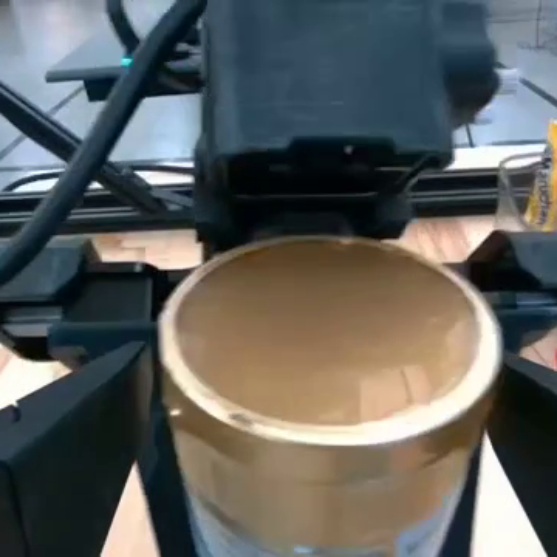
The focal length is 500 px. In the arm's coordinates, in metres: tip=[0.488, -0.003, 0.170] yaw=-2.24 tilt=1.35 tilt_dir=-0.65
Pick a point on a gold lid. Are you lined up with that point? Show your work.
Gold lid: pixel (328, 359)
Where the gripper would land if it went straight down: (318, 367)
Gap right in the picture ≈ 0.002 m
Gap up in the picture ≈ -0.009 m
Picture right, in the arm's axes = (cos(yaw), sin(yaw)) = (cos(-2.24), sin(-2.24)) = (-0.620, -0.784)
Picture up, in the arm's axes = (-sin(yaw), cos(yaw)) = (0.784, -0.620)
Move = gap right · picture right + gap up · picture up = 0.002 · (-0.620, -0.784) + (-0.009) · (0.784, -0.620) = (-0.008, 0.004) m
Target = tip + move = (0.488, -0.003) + (-0.008, 0.004) = (0.480, 0.001) m
Length of the move = √((-0.008)² + 0.004²) = 0.009 m
Lined up (within 0.02 m)? 0.009 < 0.02, so yes
